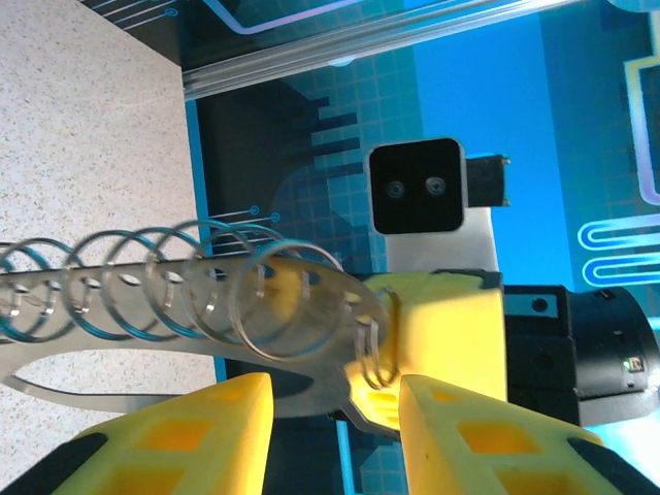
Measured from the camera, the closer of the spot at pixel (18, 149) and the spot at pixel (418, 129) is the spot at pixel (18, 149).
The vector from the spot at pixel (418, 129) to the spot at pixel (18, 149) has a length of 53.6 cm.
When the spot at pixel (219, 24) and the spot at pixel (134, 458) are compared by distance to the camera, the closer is the spot at pixel (134, 458).
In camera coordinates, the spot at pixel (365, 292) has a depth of 10.2 cm.
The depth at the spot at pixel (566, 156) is 59.1 cm.
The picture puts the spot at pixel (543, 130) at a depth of 59.9 cm.
